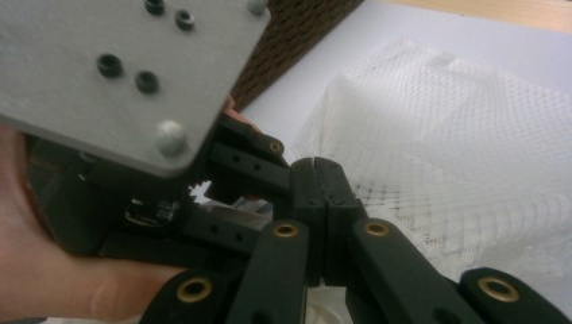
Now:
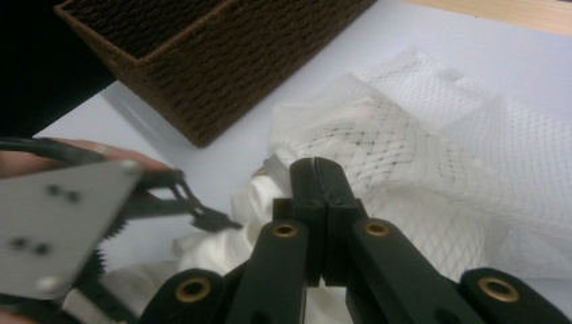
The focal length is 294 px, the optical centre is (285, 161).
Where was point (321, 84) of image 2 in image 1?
[308, 87]
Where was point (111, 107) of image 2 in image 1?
hidden
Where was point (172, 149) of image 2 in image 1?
hidden
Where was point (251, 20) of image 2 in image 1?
hidden
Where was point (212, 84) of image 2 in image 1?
hidden
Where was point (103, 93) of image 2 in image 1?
hidden
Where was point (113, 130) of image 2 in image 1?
hidden
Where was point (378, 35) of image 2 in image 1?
[364, 36]
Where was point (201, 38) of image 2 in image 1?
hidden
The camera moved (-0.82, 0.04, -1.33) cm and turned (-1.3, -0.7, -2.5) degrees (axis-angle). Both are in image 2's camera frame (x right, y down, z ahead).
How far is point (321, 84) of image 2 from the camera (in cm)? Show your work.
Match in image 1: (308, 87)
Lens distortion: small
Without the rotation = (308, 87) rotated by (1.3, 0.7, 2.5) degrees = (315, 81)
Disparity in x = 315 - 321 = -6 px, too small to triangulate
Depth by eye ≈ 35.6 cm
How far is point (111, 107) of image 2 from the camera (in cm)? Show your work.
Match in image 1: hidden, so can't triangulate
Depth by eye ≈ 43.1 cm
